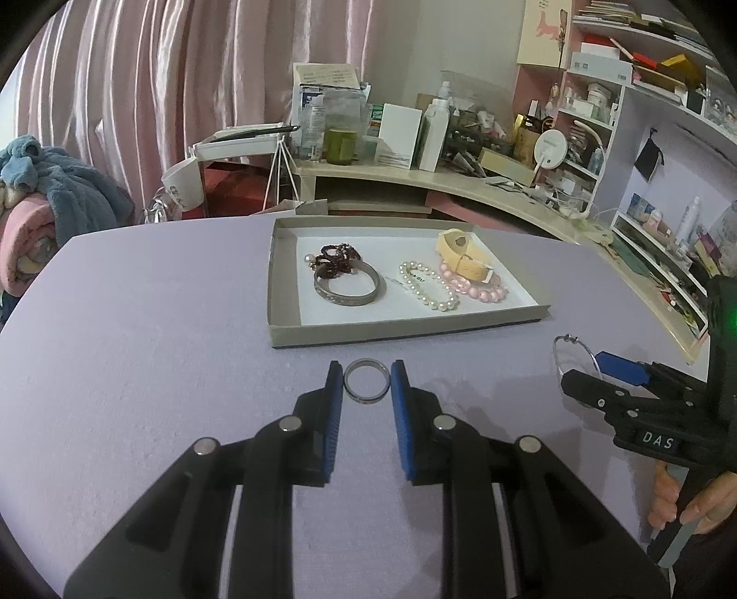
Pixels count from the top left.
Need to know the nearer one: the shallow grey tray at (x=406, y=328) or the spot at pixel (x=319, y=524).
Closer: the spot at pixel (x=319, y=524)
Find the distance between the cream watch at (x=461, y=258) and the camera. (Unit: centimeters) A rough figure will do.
Approximately 31cm.
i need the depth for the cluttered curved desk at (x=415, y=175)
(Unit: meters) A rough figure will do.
That's 0.73m.
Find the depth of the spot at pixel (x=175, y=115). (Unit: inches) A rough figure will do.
I'd say 25in.
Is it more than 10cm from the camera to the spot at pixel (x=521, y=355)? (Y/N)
Y.
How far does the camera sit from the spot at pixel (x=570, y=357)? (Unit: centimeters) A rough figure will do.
Maybe 26cm.
